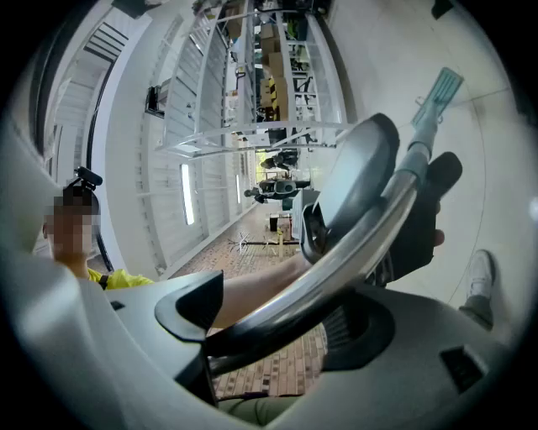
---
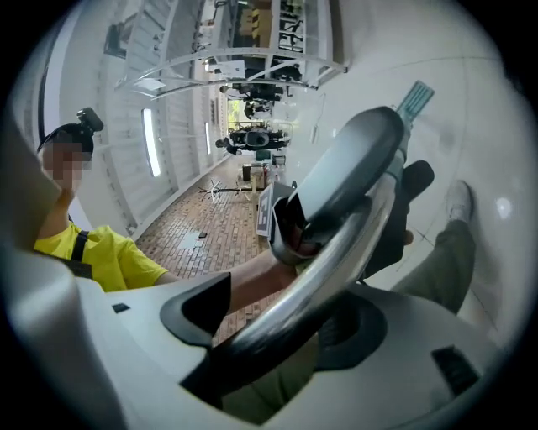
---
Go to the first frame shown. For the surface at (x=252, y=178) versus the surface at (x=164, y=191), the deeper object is the surface at (x=252, y=178).
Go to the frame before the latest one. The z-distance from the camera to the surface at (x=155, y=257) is 1.80m.
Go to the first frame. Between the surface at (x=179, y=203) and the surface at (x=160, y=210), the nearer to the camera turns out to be the surface at (x=160, y=210).
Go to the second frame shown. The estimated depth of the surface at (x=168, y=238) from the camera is 1.48m.
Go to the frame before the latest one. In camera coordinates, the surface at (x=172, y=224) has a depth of 2.30m.
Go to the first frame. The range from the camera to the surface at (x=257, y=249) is 2.65m.
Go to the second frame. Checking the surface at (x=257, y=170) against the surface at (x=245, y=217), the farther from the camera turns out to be the surface at (x=257, y=170).
